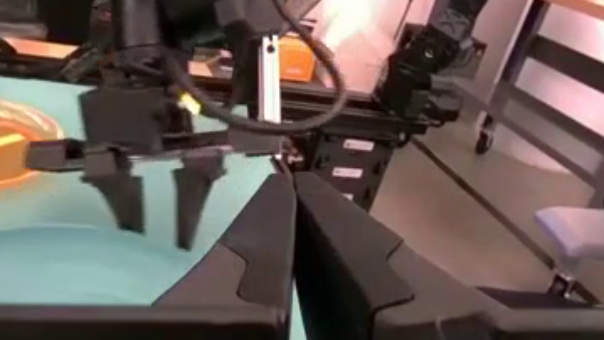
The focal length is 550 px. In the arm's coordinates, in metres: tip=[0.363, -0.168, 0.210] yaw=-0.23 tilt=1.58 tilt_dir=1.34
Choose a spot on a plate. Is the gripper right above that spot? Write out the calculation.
Plate: at (54, 265)
Where the gripper would land: below the image
Gap right in the image ≈ -0.081 m
Gap up in the image ≈ 0.194 m
Image right, in the arm's axes = (cos(yaw), sin(yaw)) = (cos(-0.23), sin(-0.23)) = (0.974, -0.228)
Image up, in the arm's axes = (-sin(yaw), cos(yaw)) = (0.228, 0.974)
Move = gap right * image right + gap up * image up = -0.081 * (0.974, -0.228) + 0.194 * (0.228, 0.974) = (-0.035, 0.207) m
Goal = tip + move = (0.363, -0.168) + (-0.035, 0.207) = (0.328, 0.039) m
Length of the move = sqrt((-0.035)^2 + 0.207^2) = 0.210 m
Lined up (within 0.02 m)? 0.210 >= 0.02, so no
